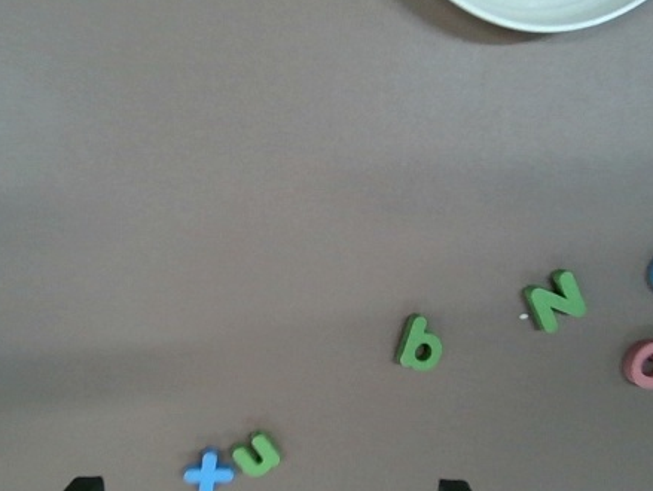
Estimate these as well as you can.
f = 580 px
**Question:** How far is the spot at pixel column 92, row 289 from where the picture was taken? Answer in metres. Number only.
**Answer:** 0.319

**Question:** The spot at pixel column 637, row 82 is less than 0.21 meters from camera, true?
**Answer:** no

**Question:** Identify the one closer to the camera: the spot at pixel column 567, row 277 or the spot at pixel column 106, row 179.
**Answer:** spot at pixel column 106, row 179

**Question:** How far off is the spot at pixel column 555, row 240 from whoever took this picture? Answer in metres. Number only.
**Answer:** 0.361

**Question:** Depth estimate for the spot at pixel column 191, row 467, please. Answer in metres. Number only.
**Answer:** 0.344

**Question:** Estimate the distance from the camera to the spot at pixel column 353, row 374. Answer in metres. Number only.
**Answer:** 0.353

